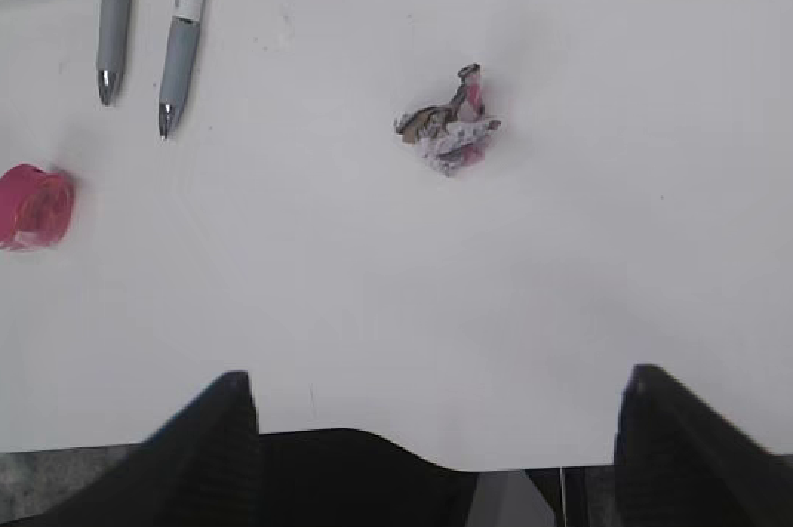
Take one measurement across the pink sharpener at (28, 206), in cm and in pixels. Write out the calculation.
Real size: about 3.9 cm
Endpoints: (21, 249), (35, 168)
Apparent size = sqrt((35 - 21)^2 + (249 - 168)^2) = 82 px
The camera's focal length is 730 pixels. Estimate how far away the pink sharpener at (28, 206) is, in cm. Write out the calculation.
Depth = focal length * real size / apparent size = 730 * 3.9 / 82 = 34.7 cm
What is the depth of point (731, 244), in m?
0.309
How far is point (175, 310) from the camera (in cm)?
35.8
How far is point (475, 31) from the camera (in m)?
0.323
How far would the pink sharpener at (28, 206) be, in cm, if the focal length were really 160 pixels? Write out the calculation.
Depth = focal length * real size / apparent size = 160 * 3.9 / 82 = 7.6 cm
